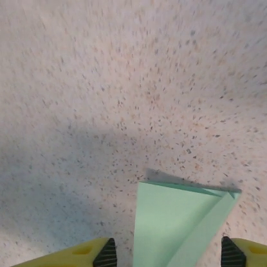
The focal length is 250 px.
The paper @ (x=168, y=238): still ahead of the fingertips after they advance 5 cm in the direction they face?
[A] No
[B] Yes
B
